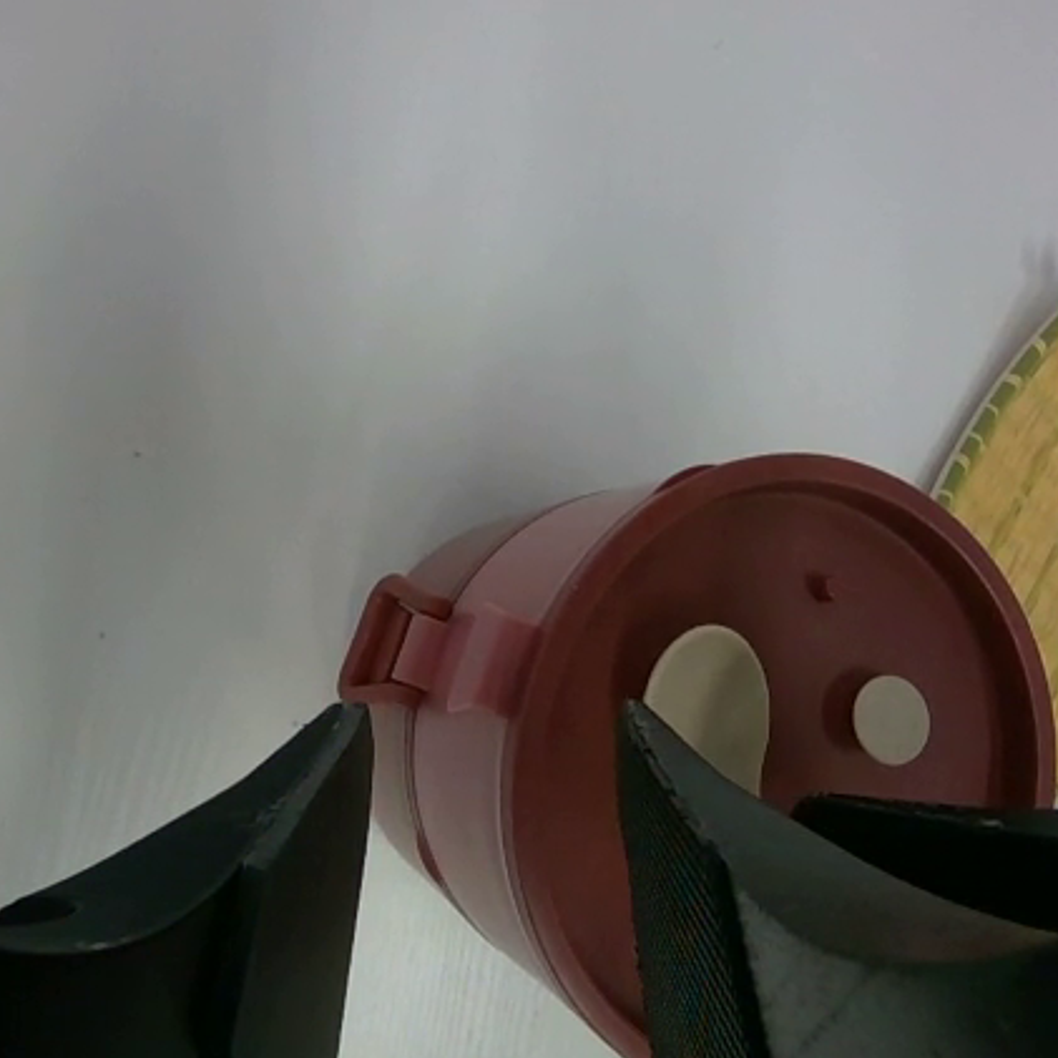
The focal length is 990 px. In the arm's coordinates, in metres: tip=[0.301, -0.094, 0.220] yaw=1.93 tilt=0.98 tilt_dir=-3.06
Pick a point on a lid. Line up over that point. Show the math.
Lid: at (883, 624)
Spot straight below the gripper: (270, 684)
Error right in the image ≈ 0.120 m
Error up in the image ≈ 0.018 m
Image right, in the arm's axes = (cos(yaw), sin(yaw)) = (cos(1.93), sin(1.93)) = (-0.352, 0.936)
Image up, in the arm's axes = (-sin(yaw), cos(yaw)) = (-0.936, -0.352)
Move = error right × image right + error up × image up = 0.120 × (-0.352, 0.936) + 0.018 × (-0.936, -0.352) = (-0.059, 0.106) m
Target = tip + move = (0.301, -0.094) + (-0.059, 0.106) = (0.242, 0.012) m
Length of the move = √((-0.059)² + 0.106²) = 0.121 m
Already lined up (within 0.02 m)? 0.121 ≥ 0.02, so no
